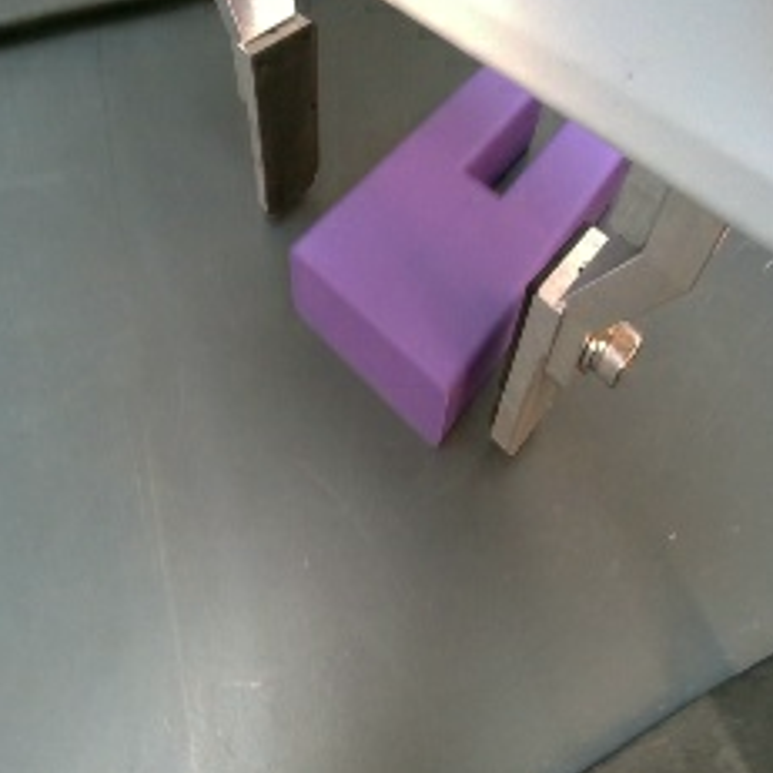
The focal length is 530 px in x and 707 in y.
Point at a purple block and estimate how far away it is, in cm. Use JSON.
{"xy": [419, 279], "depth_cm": 13.3}
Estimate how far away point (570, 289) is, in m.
0.100
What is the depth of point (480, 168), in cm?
15.9
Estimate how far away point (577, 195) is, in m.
0.149
